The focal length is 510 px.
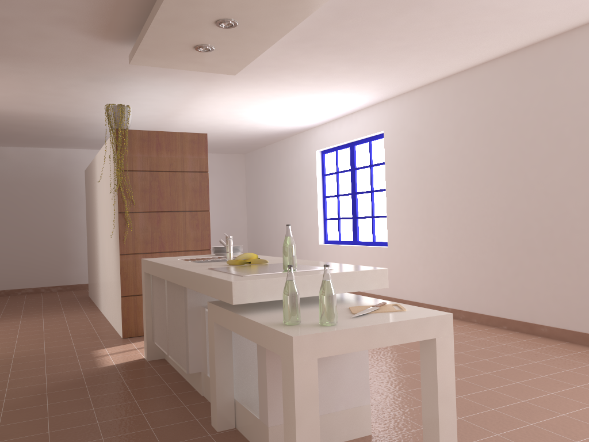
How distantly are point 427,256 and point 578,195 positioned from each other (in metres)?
1.88

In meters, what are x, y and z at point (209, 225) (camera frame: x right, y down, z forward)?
(-0.88, 0.04, 5.25)

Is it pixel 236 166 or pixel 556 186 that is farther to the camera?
pixel 236 166

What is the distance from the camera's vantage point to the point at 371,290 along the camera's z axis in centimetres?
660

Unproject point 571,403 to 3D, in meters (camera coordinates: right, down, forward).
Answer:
(1.52, 1.00, 2.79)

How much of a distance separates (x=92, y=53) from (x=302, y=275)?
3.01 m

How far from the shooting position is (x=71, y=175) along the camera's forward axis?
9.01 metres

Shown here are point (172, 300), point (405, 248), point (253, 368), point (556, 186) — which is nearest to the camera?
point (253, 368)

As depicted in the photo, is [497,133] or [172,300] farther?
[497,133]

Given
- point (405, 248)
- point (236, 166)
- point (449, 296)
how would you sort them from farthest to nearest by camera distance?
point (236, 166), point (405, 248), point (449, 296)

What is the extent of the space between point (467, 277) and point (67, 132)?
591 centimetres

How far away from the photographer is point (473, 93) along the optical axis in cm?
498

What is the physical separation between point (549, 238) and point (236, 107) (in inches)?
150

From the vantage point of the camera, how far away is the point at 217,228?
1020 centimetres

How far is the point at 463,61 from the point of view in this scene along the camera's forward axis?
478 cm

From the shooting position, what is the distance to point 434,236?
552 cm

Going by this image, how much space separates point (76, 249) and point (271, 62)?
6054mm

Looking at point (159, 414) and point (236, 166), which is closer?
point (159, 414)

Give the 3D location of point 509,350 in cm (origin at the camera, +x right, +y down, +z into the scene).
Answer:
(166, 100, 393)

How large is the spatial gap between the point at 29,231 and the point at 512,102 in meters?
7.78

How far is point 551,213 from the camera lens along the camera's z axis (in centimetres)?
426

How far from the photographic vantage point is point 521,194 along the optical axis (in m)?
4.52

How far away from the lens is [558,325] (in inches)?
167
